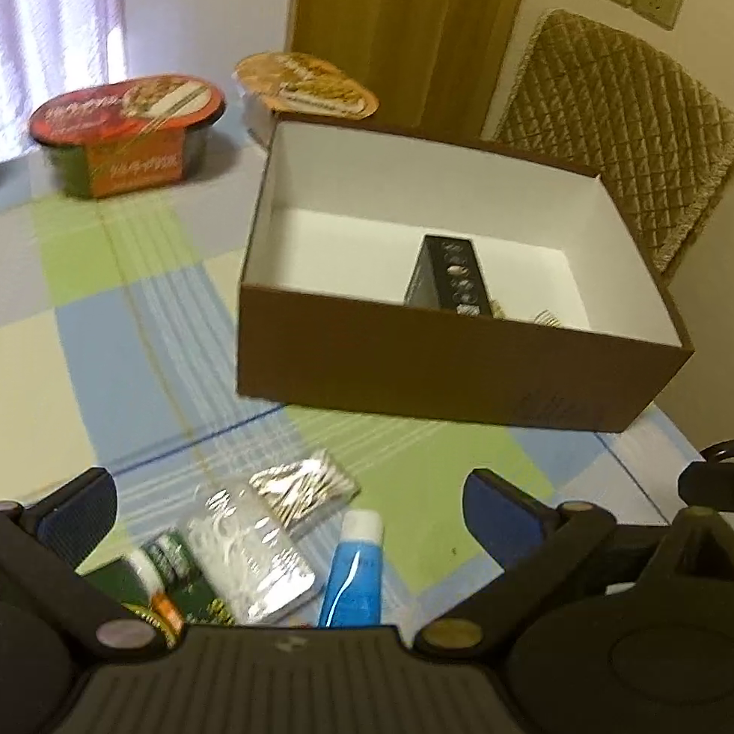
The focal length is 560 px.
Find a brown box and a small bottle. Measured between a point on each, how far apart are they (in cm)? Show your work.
Brown box: at (348, 195), depth ≈ 56.1 cm
Small bottle: at (357, 567), depth ≈ 32.2 cm
Difference in the image plane ≈ 28.9 cm
Depth difference = 56.1 − 32.2 = 23.9 cm
Straight-line distance = √(difference in the image plane² + depth difference²) = √(28.9² + 23.9²) = 37.5 cm
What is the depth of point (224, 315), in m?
0.480
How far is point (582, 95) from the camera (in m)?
0.786
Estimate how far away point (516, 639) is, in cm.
6.2
